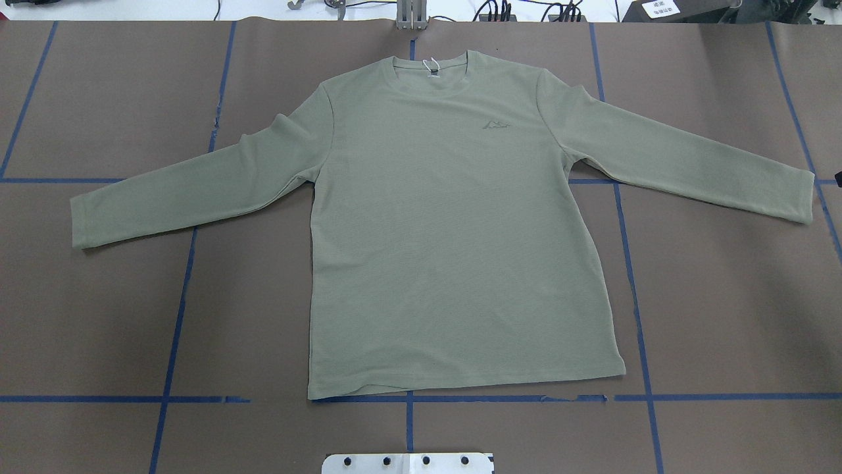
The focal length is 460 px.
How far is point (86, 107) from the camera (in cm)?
94.5
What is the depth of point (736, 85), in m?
0.982
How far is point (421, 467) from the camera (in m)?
0.709
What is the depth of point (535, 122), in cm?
94.1
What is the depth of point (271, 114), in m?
0.942
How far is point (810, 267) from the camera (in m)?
0.850
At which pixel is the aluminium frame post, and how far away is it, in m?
(410, 14), 0.992 m
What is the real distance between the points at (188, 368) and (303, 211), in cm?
33.2
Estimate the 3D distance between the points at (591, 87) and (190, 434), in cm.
99.8
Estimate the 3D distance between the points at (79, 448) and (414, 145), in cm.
76.2
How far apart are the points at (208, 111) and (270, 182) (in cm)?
21.7
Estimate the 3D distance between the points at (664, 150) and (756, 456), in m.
0.561
